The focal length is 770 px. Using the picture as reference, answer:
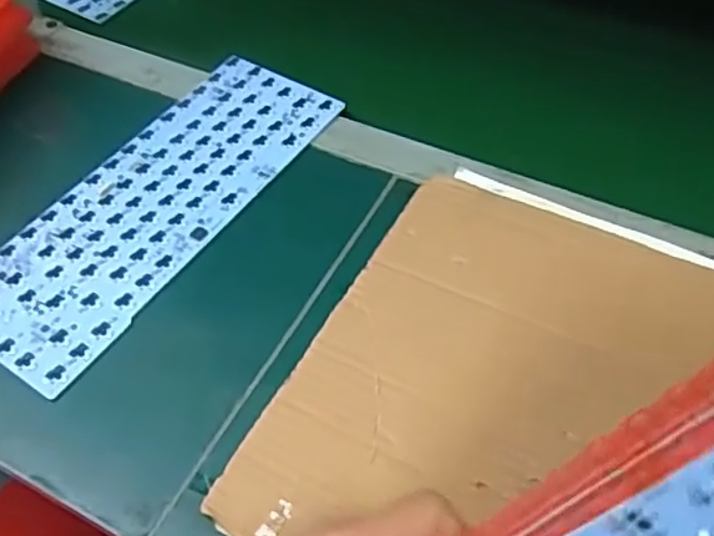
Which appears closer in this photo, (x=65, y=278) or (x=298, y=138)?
(x=65, y=278)

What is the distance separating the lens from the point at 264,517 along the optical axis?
1.338 ft

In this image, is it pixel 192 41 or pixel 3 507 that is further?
pixel 3 507

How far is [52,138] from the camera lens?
644 mm

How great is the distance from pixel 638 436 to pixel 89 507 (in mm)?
294

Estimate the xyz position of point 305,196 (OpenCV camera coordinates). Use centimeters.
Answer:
(-3.7, -5.2, 55.6)

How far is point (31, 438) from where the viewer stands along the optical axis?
0.450m

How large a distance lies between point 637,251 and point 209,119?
1.103ft

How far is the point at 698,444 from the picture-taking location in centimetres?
24.7

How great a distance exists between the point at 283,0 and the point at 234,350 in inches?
20.12

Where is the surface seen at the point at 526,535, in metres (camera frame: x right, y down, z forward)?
(0.063, 0.099, 0.287)

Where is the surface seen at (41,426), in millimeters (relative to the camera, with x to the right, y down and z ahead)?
(-186, 94, 454)

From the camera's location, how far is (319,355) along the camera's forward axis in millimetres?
471

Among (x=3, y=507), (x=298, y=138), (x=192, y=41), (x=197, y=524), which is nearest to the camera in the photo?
(x=197, y=524)

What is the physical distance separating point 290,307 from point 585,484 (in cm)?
26.2

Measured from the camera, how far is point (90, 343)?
1.589ft

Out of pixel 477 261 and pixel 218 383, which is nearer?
pixel 218 383

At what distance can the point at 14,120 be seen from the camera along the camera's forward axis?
633 mm

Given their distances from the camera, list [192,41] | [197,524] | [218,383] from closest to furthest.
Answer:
1. [197,524]
2. [218,383]
3. [192,41]

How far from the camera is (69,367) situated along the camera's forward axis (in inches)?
18.67

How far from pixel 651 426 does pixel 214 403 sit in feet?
0.866

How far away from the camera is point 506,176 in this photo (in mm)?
550

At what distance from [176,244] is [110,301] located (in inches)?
2.34
